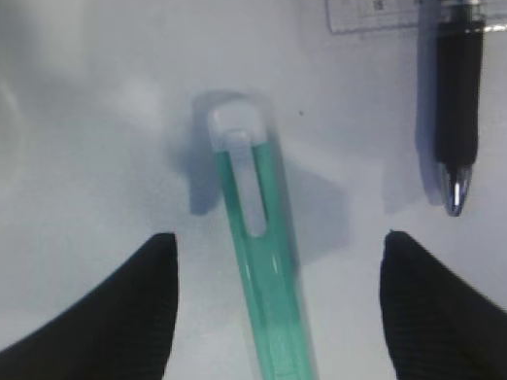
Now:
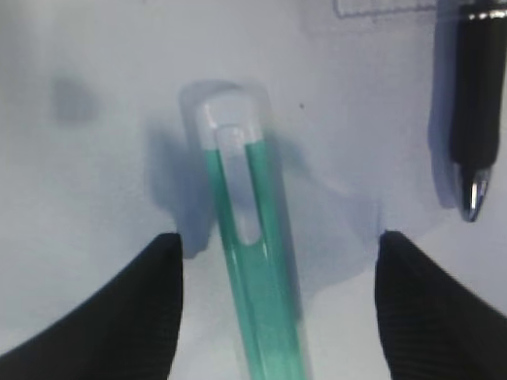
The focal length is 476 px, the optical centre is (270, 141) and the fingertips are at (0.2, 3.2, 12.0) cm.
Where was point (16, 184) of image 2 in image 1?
[43, 182]
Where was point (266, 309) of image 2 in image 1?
[273, 297]
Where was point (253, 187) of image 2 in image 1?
[259, 184]
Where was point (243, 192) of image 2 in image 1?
[250, 190]
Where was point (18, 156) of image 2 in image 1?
[46, 157]
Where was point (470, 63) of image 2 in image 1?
[448, 74]
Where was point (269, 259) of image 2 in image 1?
[274, 250]
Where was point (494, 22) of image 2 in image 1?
[469, 38]
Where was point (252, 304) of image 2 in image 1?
[259, 292]
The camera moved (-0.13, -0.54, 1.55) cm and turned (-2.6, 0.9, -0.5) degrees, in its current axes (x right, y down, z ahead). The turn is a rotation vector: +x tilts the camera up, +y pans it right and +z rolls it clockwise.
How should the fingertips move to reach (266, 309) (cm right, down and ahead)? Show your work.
Match in image 1: (273, 297)
Lens distortion: small
Without the rotation = (273, 297) rotated by (2.6, -0.9, 0.5) degrees = (264, 273)
Shift in y = 273 − 309 = -36 px
Pixels from centre = 273 − 141 = 132 px
Depth = (focal length × move down − pixels from centre × move ahead) / shift = (476 × (-0.54) − 132 × 1.55) / (-36) = (-257.04 − 204.6) / (-36) = -461.64 / (-36) = 12.8 cm
Right of the camera = (x − centre x) × depth / focal length = (266 − 270) × 12.8 / 476 = -0.1 cm
Down from the camera = (y − centre y) × depth / focal length = (309 − 141) × 12.8 / 476 = 4.5 cm
Offset = (right, down, depth) − fingertips = (-0.1, 4.5, 12.8) − (0.2, 3.2, 12.0) = (-0.3, 1.3, 0.8) cm
Is that point where the fingertips would close? maybe
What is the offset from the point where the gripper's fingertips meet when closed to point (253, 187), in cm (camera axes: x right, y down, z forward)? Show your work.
Match in image 1: (259, 184)
Lens distortion: small
Without the rotation = (259, 184) rotated by (2.6, -0.9, 0.5) degrees = (251, 162)
Shift in y = 162 − 187 = -25 px
Pixels from centre = 162 − 141 = 21 px
Depth = (focal length × move down − pixels from centre × move ahead) / shift = (476 × (-0.54) − 21 × 1.55) / (-25) = (-257.04 − 32.55) / (-25) = -289.59 / (-25) = 11.6 cm
Right of the camera = (x − centre x) × depth / focal length = (253 − 270) × 11.6 / 476 = -0.4 cm
Down from the camera = (y − centre y) × depth / focal length = (187 − 141) × 11.6 / 476 = 1.1 cm
Offset = (right, down, depth) − fingertips = (-0.4, 1.1, 11.6) − (0.2, 3.2, 12.0) = (-0.6, -2.1, -0.4) cm
Is that point where the fingertips would close? no
